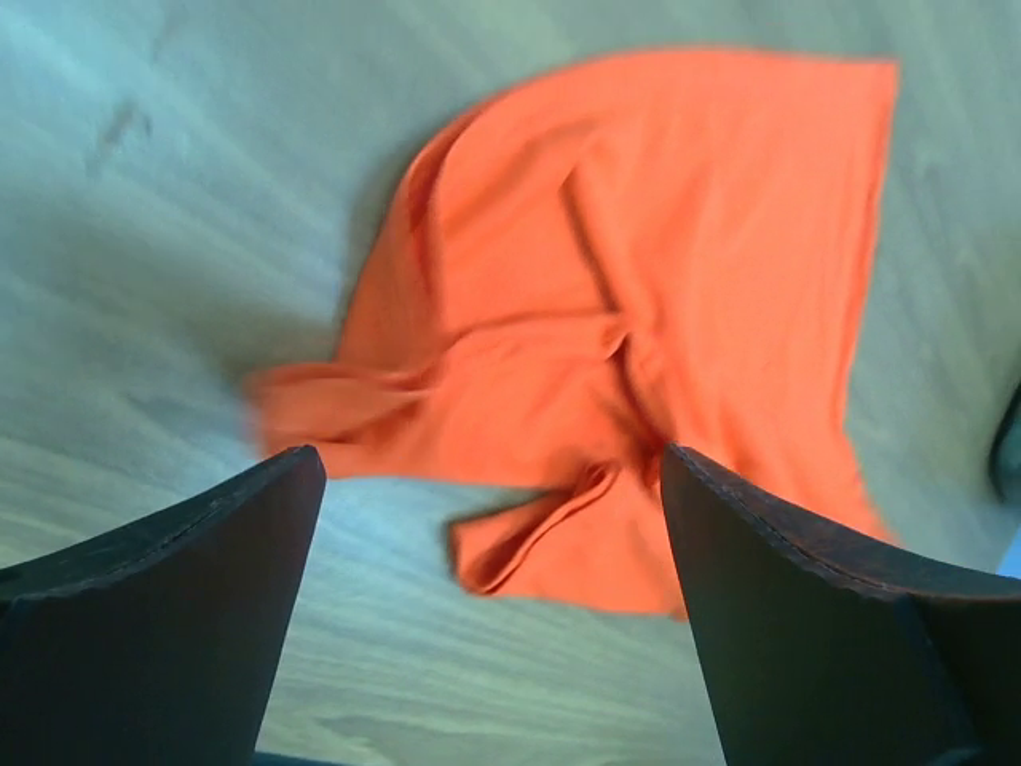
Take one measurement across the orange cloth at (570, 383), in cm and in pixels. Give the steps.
True span ≈ 23.8 cm
Endpoints: (564, 600), (579, 66)
Span in the image = sqrt((579 - 564)^2 + (600 - 66)^2) = 534 px
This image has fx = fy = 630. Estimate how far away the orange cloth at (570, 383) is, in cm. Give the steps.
Depth = focal length * true span / span in the image = 630 * 23.8 / 534 = 28.1 cm
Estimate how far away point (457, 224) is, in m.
0.229
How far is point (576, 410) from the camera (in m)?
0.287
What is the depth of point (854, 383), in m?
0.414
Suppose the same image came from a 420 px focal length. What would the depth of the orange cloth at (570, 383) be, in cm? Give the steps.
Depth = focal length * true span / span in the image = 420 * 23.8 / 534 = 18.7 cm
